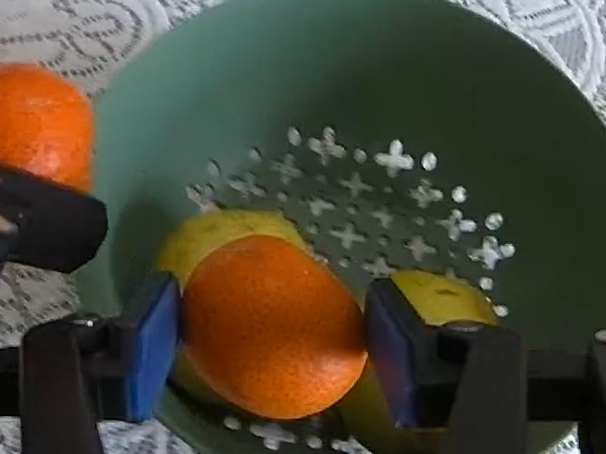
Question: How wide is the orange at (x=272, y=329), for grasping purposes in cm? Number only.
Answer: 4.1

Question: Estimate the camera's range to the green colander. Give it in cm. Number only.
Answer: 31.7

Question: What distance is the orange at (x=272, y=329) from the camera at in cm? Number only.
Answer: 13.3

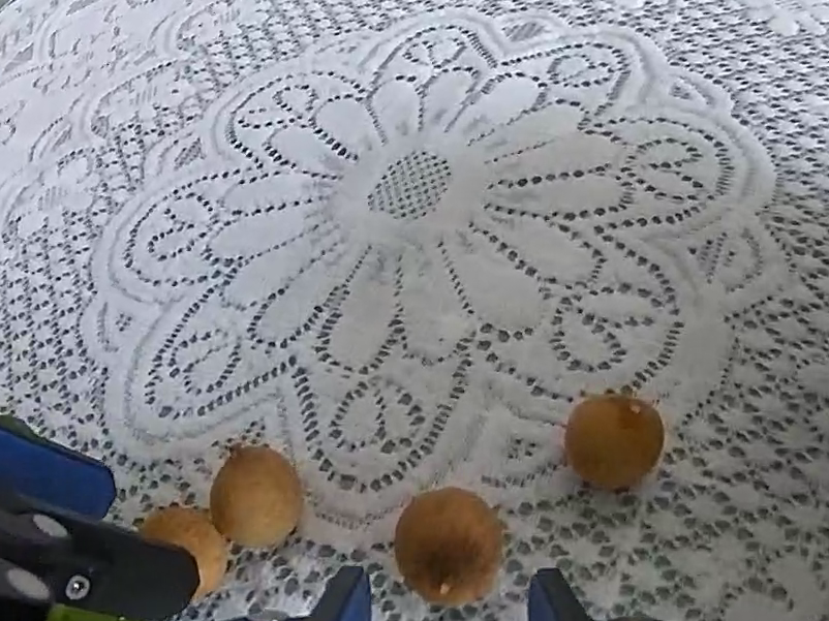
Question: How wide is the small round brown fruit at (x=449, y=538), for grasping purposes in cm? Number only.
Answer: 2.6

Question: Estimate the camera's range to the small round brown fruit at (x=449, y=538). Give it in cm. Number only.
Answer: 18.7

